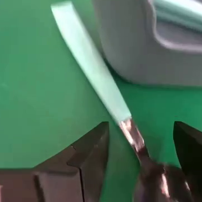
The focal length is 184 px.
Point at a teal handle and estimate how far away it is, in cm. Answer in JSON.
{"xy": [91, 62], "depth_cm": 12.0}
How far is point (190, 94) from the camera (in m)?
0.134
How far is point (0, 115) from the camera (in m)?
0.111
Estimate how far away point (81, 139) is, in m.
0.079
